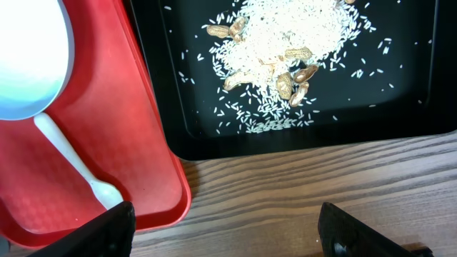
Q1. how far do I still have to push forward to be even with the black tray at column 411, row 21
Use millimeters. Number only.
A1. 156

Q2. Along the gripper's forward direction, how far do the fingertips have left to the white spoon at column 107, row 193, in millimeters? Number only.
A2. 157

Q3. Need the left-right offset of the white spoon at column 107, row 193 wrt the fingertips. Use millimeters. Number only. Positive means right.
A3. -151

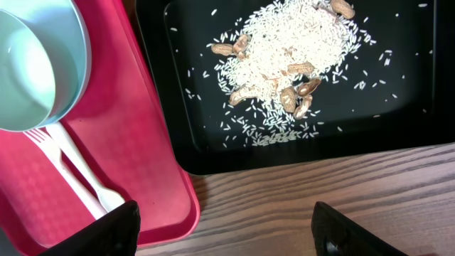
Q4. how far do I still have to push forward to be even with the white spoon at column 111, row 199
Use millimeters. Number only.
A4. 156

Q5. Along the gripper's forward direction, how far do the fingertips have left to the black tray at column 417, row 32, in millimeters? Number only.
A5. 155

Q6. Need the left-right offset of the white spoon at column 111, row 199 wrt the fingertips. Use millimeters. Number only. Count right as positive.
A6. -147

